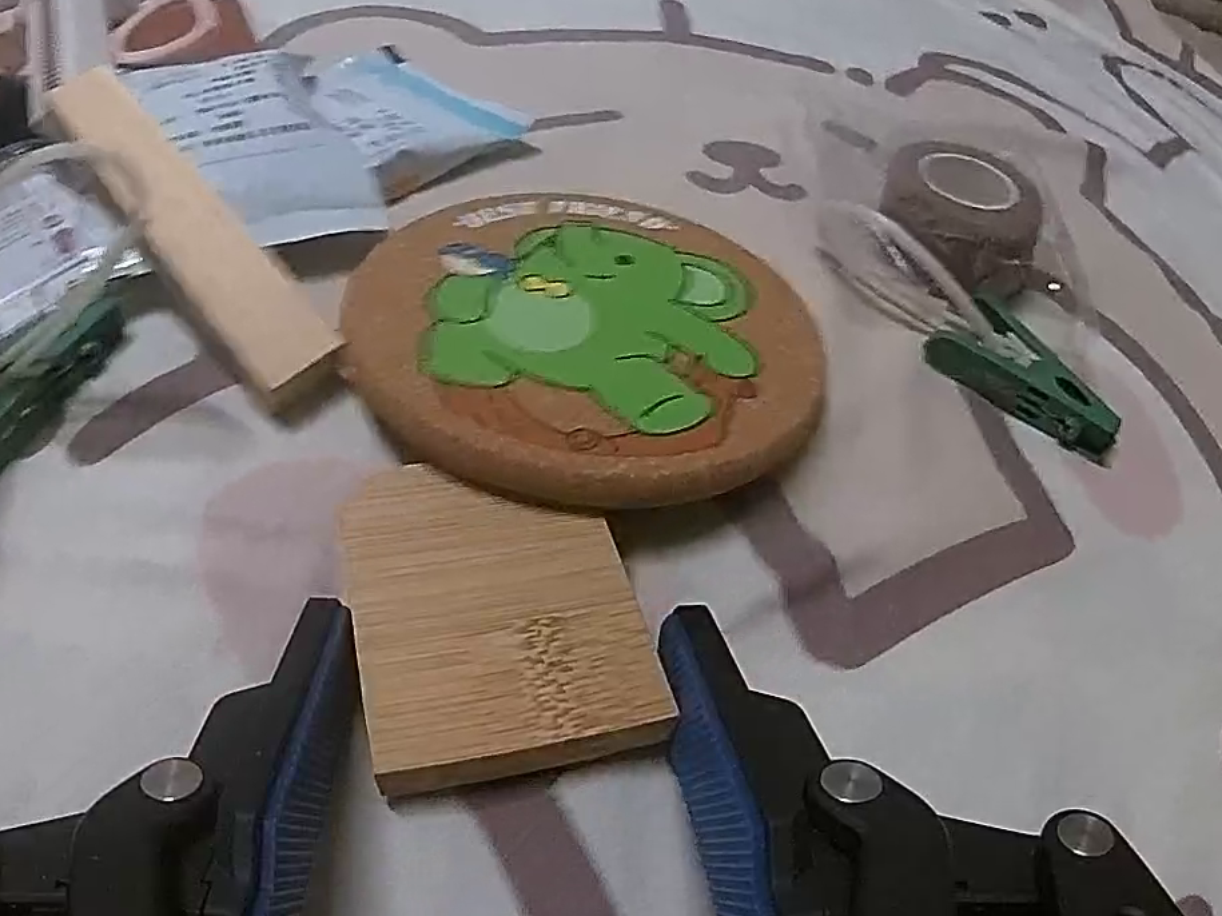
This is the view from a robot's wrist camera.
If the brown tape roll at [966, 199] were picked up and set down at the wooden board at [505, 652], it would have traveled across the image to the left.
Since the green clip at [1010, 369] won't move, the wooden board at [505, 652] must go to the right in the image to meet it.
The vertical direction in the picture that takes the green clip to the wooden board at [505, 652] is down.
